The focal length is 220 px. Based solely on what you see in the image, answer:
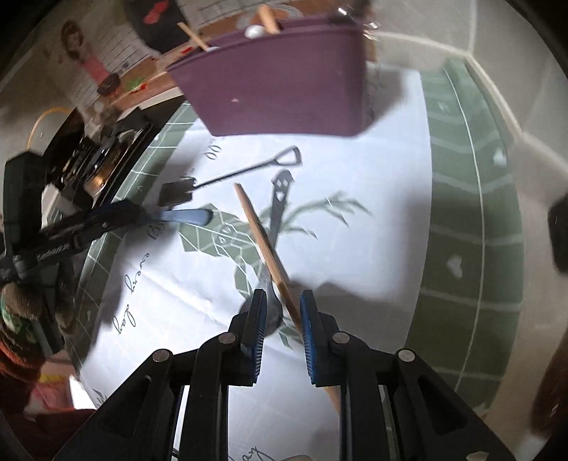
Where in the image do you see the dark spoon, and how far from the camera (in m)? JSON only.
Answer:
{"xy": [275, 220], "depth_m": 0.167}

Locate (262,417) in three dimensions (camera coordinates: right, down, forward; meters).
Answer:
(-0.014, 0.119, 0.111)

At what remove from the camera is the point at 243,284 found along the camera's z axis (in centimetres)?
15.4

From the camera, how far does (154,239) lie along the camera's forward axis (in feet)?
0.652

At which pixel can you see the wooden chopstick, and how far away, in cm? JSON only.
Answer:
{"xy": [263, 241], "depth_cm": 16.2}

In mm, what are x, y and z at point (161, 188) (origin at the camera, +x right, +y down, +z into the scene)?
(-147, -64, 229)

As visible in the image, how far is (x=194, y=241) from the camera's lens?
182mm

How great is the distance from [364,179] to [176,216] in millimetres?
174

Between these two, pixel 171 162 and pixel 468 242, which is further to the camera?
pixel 171 162

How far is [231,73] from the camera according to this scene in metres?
0.142

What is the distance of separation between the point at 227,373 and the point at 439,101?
1.038 ft

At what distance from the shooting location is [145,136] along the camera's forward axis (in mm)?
303

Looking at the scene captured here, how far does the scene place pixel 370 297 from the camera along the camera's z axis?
5.01 inches

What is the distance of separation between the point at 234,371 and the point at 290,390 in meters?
0.072

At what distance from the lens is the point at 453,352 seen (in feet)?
0.308

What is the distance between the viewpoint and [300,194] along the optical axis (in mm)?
170

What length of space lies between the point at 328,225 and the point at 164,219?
0.533ft

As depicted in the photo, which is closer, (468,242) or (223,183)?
(468,242)

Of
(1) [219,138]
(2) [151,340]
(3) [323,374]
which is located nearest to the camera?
(3) [323,374]
